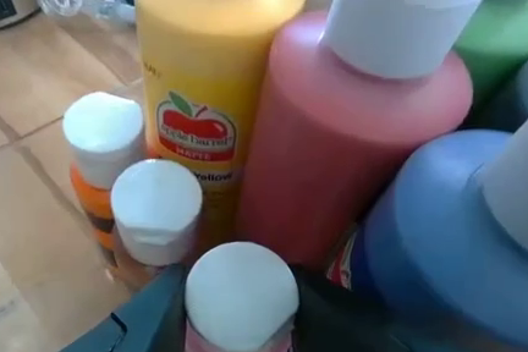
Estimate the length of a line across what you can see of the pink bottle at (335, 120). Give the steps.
Actual size ≈ 4.2 cm
Opposite edges: (260, 105), (426, 140)
Apparent size = √((426 − 260)² + (140 − 105)²) = 170 px
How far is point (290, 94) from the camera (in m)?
0.09
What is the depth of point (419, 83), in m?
0.09
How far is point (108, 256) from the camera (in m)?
0.20
